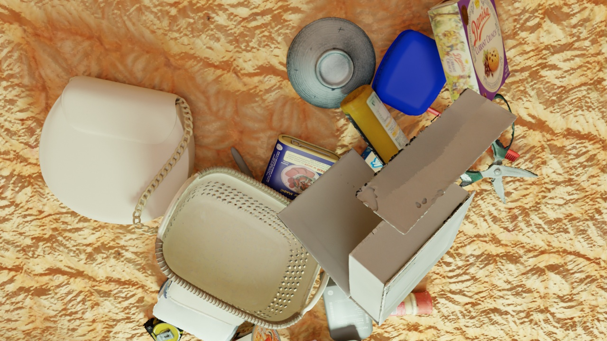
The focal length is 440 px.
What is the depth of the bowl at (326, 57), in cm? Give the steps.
Edge pixels: (331, 17), (331, 108)
Actual size ≈ 13.4 cm
Size in the image = 108 - 17 = 91 px
Distance = focal length · actual size / size in the image = 440 · 13.4 / 91 = 64.8 cm
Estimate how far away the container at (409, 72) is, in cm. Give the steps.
Edge pixels: (431, 38), (393, 108)
Actual size ≈ 11.7 cm
Size in the image = √((431 - 393)² + (108 - 38)²) = 80 px
Distance = focal length · actual size / size in the image = 440 · 11.7 / 80 = 64.3 cm
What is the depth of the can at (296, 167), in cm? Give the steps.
Edge pixels: (278, 136), (338, 159)
Actual size ≈ 10.4 cm
Size in the image = √((338 - 278)² + (159 - 136)²) = 64 px
Distance = focal length · actual size / size in the image = 440 · 10.4 / 64 = 71.5 cm
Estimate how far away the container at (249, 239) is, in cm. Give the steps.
Edge pixels: (167, 211), (324, 289)
Actual size ≈ 26.4 cm
Size in the image = √((324 - 167)² + (289 - 211)²) = 175 px
Distance = focal length · actual size / size in the image = 440 · 26.4 / 175 = 66.4 cm
